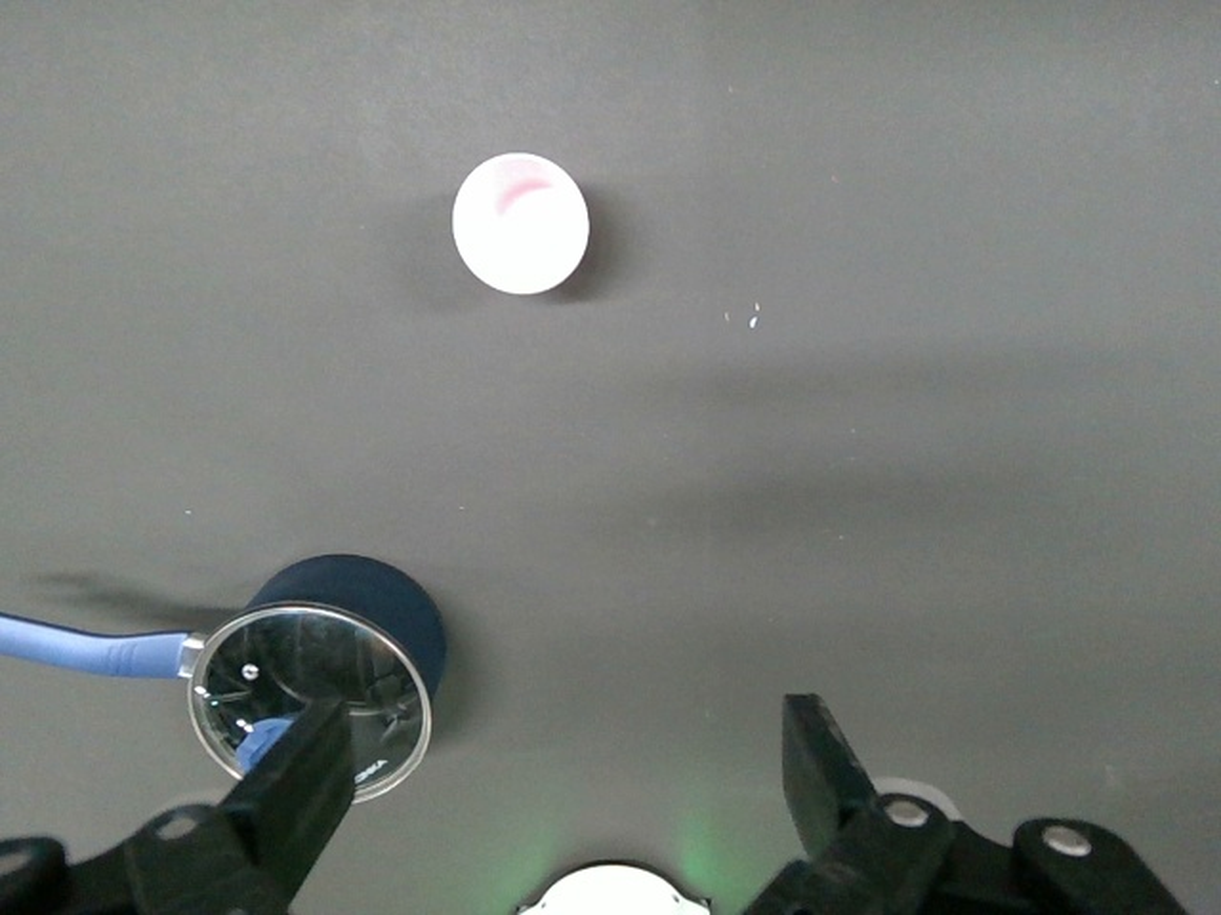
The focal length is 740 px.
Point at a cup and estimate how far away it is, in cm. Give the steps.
Location: (521, 223)
Endpoints: (520, 153), (520, 294)
Span in the image = 294 - 153 = 141 px
Physical span ≈ 8.5 cm
Distance from the camera = focal length × physical span / span in the image = 740 × 8.5 / 141 = 44.6 cm
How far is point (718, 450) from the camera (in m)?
0.545
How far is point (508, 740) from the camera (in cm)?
63.7
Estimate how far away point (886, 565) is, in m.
0.579
